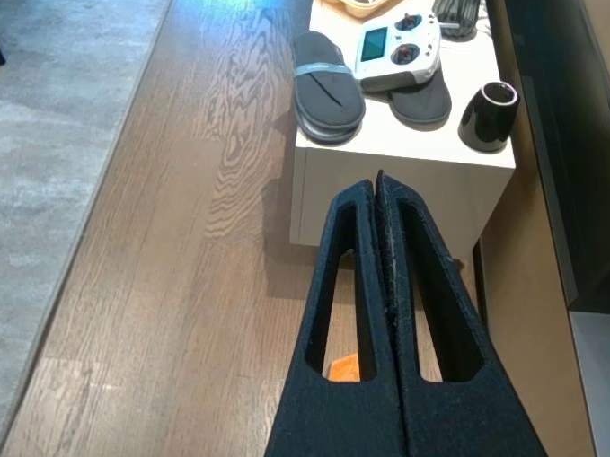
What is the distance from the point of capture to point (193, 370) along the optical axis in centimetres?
115.9

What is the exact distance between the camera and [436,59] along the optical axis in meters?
1.017

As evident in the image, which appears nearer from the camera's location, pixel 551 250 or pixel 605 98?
pixel 605 98

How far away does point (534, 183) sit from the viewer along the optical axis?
3.339ft

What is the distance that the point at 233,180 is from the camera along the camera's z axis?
1444mm

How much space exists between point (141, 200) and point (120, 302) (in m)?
0.270

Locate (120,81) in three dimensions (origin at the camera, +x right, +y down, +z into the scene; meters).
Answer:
(-0.512, -0.413, 1.618)

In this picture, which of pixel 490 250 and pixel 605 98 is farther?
pixel 490 250

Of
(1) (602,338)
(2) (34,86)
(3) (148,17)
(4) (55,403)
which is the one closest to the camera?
(1) (602,338)

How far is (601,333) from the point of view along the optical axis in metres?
0.825

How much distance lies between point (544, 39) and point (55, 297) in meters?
1.103

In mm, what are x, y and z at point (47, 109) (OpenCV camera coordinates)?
(-680, -317, 1540)

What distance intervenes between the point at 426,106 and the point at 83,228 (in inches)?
32.02

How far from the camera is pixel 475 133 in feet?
3.239

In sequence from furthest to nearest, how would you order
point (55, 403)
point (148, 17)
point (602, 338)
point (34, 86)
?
point (148, 17) → point (34, 86) → point (55, 403) → point (602, 338)

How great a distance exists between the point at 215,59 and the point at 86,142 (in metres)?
0.455

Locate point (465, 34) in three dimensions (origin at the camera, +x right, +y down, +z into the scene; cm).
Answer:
(33.0, -40.1, 116.8)

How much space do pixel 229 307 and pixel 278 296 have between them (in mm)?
108

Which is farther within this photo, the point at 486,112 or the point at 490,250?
the point at 490,250

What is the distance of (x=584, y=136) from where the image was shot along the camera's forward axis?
0.876 metres

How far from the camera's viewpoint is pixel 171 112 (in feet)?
5.124

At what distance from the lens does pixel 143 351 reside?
1.176 m

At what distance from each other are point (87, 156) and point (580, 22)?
113.9cm
